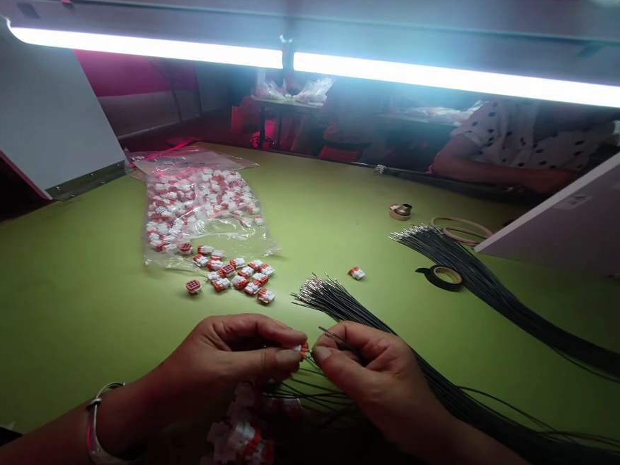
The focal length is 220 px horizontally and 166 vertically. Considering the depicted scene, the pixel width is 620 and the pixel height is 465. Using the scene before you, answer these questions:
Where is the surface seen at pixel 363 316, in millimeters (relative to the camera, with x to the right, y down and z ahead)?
(70, 150, 304)

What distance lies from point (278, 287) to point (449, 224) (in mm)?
449

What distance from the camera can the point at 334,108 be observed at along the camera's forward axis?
65.51 inches

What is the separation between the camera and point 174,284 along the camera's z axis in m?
0.286

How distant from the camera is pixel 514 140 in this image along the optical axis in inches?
31.64

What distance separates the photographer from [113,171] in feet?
1.654

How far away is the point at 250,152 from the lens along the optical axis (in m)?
0.833

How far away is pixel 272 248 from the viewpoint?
0.363 meters

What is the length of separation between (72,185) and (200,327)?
55.2cm

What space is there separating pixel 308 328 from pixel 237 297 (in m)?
0.111

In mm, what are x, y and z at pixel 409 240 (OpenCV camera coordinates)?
(199, 24, 481)

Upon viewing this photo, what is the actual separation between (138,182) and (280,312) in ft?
1.720

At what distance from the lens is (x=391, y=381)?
16.3 centimetres

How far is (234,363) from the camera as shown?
0.153 metres

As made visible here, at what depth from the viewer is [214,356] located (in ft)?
0.499

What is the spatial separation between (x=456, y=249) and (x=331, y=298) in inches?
12.40

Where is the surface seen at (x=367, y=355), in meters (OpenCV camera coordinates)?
(0.047, 0.137, 0.187)

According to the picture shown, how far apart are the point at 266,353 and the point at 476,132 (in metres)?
0.982
